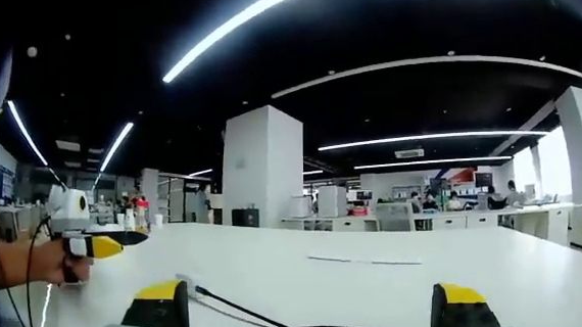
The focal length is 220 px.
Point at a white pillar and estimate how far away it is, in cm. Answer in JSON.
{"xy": [263, 138], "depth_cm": 330.1}
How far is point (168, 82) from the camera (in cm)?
215.2
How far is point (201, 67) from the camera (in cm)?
233.0
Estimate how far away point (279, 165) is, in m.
3.472
